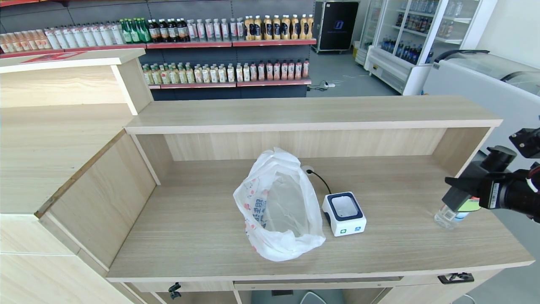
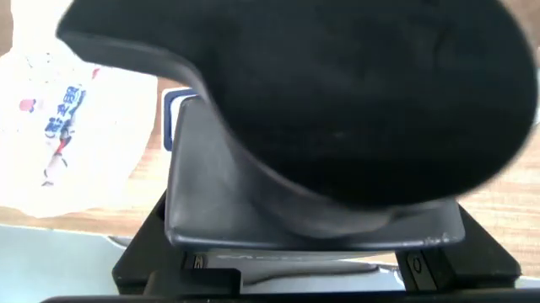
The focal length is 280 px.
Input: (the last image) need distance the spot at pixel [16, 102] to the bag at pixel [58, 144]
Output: ~8.4 cm
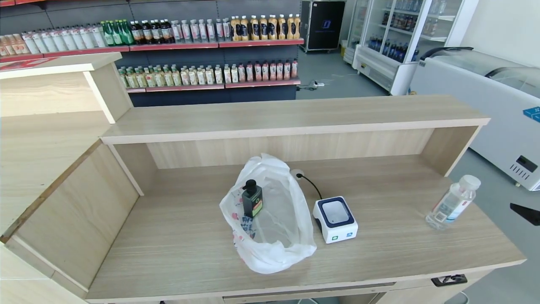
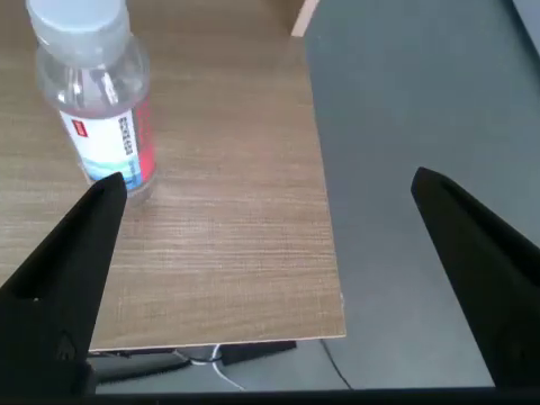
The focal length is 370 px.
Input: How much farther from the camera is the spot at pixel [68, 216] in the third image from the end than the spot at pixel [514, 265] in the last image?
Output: 32.6 cm
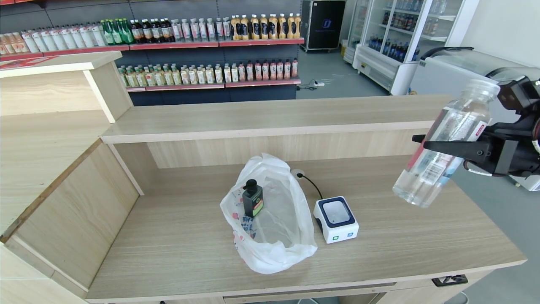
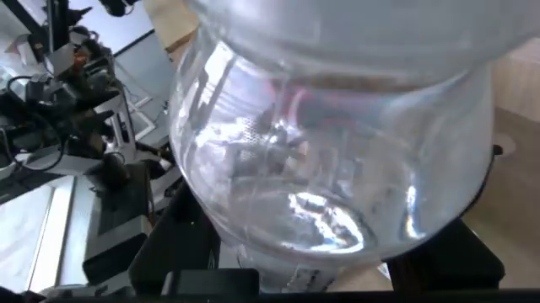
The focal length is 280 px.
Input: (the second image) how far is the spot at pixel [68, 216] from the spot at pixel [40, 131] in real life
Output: ~15.7 cm
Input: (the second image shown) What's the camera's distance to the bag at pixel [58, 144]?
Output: ~46.0 cm
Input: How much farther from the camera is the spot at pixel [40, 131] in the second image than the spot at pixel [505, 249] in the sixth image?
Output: 7.8 cm
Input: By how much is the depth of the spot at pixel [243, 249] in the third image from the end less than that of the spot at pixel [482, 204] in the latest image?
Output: 8.6 cm
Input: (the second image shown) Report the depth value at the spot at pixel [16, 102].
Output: ~43.2 cm
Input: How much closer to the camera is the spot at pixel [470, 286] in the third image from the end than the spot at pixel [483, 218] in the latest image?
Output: 31.3 cm
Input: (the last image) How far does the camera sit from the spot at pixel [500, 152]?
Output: ~46.1 cm
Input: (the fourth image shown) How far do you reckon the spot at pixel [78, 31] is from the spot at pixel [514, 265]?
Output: ~16.5 cm
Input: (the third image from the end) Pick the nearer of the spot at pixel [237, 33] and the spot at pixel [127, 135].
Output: the spot at pixel [127, 135]
